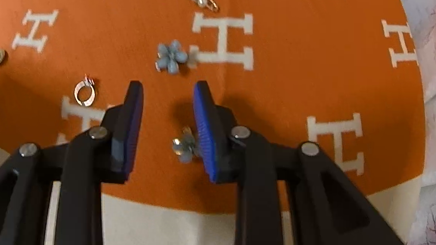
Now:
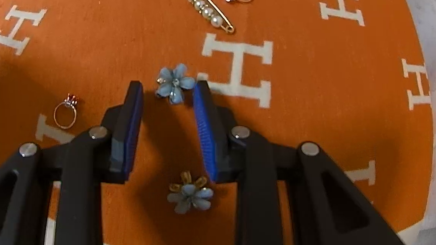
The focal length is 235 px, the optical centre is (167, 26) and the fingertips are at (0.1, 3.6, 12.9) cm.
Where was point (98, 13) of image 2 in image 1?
[103, 8]
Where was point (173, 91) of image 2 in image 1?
[170, 62]
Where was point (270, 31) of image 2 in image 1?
[250, 5]
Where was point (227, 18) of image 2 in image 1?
out of view
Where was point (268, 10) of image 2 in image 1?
out of view
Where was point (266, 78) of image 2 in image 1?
[248, 45]
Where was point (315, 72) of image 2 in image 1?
[293, 37]
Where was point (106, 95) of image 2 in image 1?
[117, 73]
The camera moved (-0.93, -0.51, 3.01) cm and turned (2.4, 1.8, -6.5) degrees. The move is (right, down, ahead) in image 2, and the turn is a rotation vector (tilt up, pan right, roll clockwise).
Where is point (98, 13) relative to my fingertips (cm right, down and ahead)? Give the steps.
Match in image 1: (103, 8)
Lens distortion: small
Without the rotation = (103, 8) rotated by (-2.4, -1.8, 6.5) degrees = (97, 10)
Parallax in y = 10 − 13 = -3 px, too small to triangulate
Estimated depth ≈ 17.0 cm
Right of the camera ≈ -5.2 cm
Down from the camera ≈ -1.0 cm
From the fingertips = (right, down, depth) − fingertips = (-5.2, -1.0, 17.0) − (0.1, 3.6, 12.9) = (-5.3, -4.6, 4.1) cm
Between the fingers? no
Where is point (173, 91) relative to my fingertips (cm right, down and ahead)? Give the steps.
Match in image 1: (170, 62)
Lens distortion: too large to triangulate
Estimated depth ≈ 12.6 cm
Right of the camera = (x − centre x) × depth / focal length = (173 − 167) × 12.6 / 235 = 0.3 cm
Down from the camera = (y − centre y) × depth / focal length = (91 − 26) × 12.6 / 235 = 3.5 cm
From the fingertips = (right, down, depth) − fingertips = (0.3, 3.5, 12.6) − (0.1, 3.6, 12.9) = (0.2, -0.1, -0.3) cm
Between the fingers? yes
